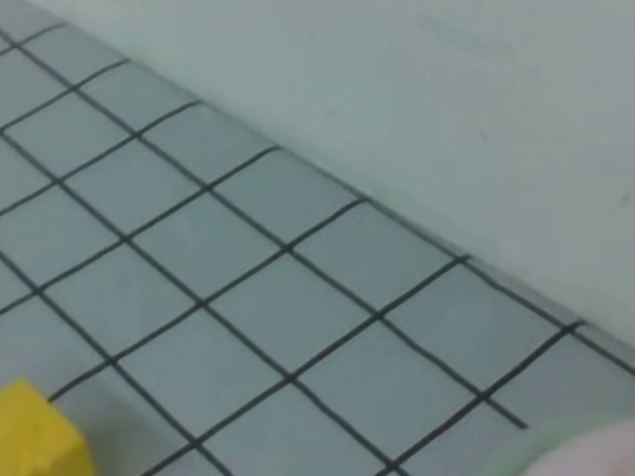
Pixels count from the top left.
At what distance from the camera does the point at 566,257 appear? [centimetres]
Around 42.9 centimetres.
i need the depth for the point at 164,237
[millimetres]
478 millimetres from the camera.
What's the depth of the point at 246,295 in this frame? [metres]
Approximately 0.454 metres.
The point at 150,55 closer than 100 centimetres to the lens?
yes
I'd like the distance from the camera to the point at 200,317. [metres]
It's roughly 0.447 metres from the lens.
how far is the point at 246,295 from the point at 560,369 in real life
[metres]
That's roughly 0.116 metres.
